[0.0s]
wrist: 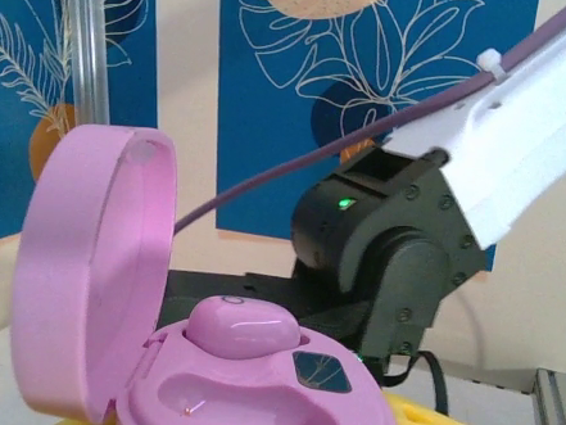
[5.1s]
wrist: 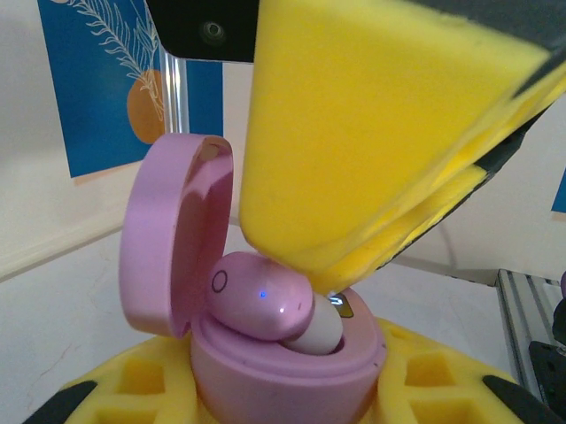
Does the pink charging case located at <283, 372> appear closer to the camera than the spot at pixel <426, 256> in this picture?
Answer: Yes
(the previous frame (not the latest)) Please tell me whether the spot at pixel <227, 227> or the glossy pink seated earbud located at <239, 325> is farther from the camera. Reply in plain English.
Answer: Looks like the spot at pixel <227, 227>.
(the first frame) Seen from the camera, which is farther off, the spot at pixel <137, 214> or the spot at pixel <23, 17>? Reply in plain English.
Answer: The spot at pixel <23, 17> is farther.
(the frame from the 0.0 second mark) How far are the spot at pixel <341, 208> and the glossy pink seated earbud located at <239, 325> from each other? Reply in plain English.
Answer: I'd say 6.0 inches.
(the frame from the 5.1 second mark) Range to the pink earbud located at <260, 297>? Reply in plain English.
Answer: Estimated at 2.3 inches.
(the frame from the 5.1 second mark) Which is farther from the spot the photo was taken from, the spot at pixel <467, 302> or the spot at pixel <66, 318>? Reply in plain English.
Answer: The spot at pixel <467, 302> is deeper.
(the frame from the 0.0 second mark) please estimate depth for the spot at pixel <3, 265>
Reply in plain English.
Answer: That's 28.7 inches.
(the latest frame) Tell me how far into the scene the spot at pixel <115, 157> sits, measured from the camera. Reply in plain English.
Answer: About 28.2 inches from the camera.
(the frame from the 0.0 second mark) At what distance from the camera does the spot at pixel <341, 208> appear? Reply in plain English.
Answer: It's roughly 9.0 inches from the lens.
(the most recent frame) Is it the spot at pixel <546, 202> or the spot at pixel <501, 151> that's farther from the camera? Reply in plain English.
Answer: The spot at pixel <546, 202> is further.
